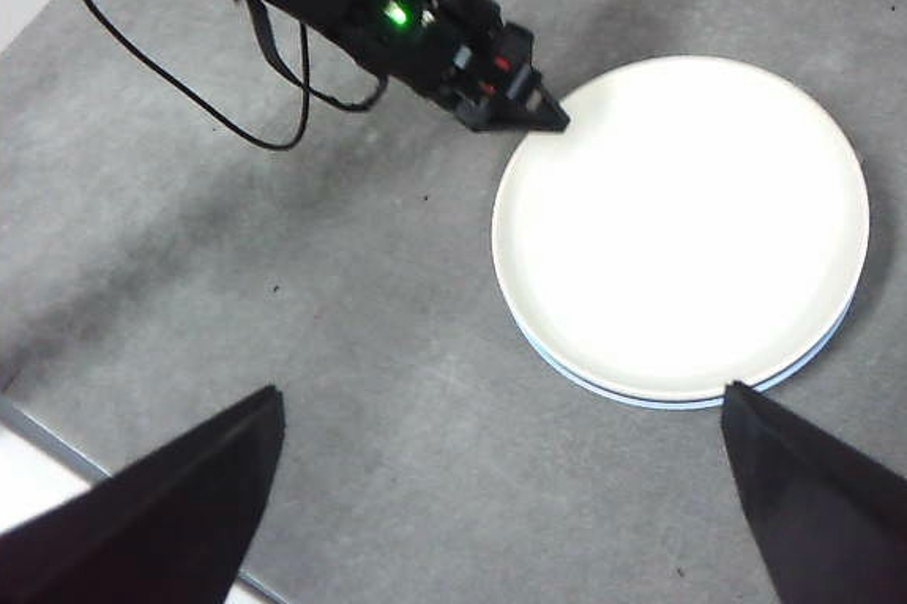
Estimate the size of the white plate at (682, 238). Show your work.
Actual size: about 21.1 cm
Edge pixels: (492, 232), (868, 232)
Size in pixels = 868 - 492 = 376 px
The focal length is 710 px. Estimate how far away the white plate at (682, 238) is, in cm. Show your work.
Depth = focal length * actual size / size in pixels = 710 * 21.1 / 376 = 39.8 cm
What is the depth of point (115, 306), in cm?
52.6
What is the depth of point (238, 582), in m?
0.401
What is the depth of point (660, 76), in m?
0.458
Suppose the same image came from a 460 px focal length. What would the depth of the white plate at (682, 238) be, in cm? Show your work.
Depth = focal length * actual size / size in pixels = 460 * 21.1 / 376 = 25.8 cm
